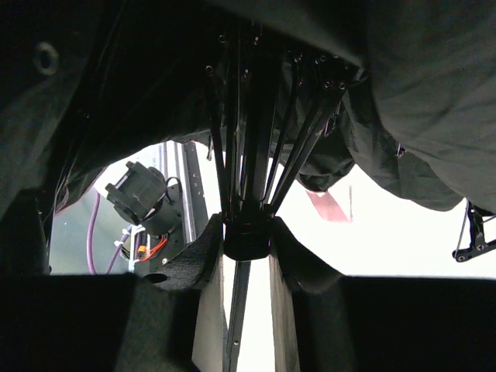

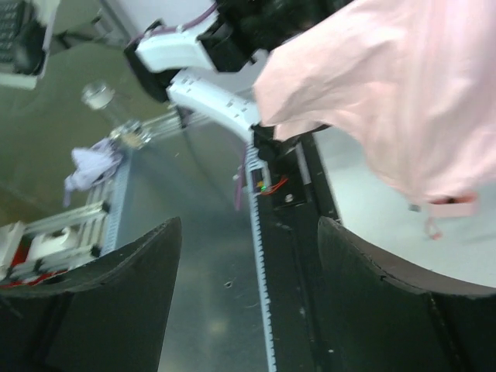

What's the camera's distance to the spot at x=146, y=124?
Approx. 89.0 centimetres.
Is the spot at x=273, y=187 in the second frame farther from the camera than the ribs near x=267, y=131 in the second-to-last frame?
Yes.
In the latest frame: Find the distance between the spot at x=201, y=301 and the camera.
Approx. 55.5 centimetres.
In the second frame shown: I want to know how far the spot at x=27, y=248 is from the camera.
Approx. 80.4 centimetres.
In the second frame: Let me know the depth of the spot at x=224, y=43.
Approx. 38.0 centimetres.
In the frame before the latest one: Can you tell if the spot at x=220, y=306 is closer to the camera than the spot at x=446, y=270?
Yes.
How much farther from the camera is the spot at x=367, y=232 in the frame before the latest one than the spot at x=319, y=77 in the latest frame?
21.6 centimetres.
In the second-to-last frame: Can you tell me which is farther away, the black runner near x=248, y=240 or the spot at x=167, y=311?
The black runner near x=248, y=240.
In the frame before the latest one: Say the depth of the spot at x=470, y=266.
Approx. 36.0 centimetres.
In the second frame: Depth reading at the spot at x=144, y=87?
Approx. 58.8 centimetres.
